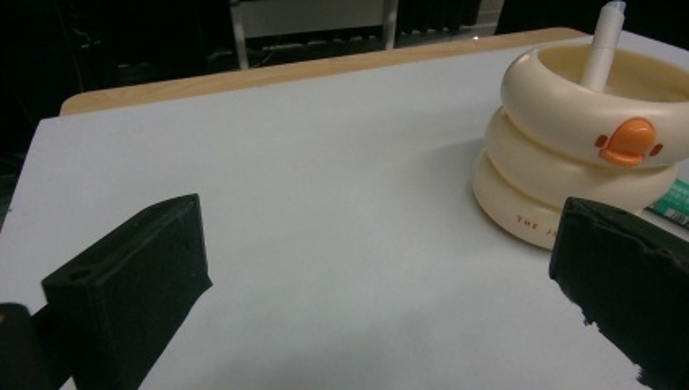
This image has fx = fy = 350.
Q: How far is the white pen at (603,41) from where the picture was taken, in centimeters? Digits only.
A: 20.2
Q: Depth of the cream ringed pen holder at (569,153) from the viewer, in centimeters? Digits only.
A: 17.5
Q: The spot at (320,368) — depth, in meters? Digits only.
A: 0.164
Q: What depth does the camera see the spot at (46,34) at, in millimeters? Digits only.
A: 1017
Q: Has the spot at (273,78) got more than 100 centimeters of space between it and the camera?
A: Nope.
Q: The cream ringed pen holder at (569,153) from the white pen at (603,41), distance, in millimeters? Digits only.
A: 82
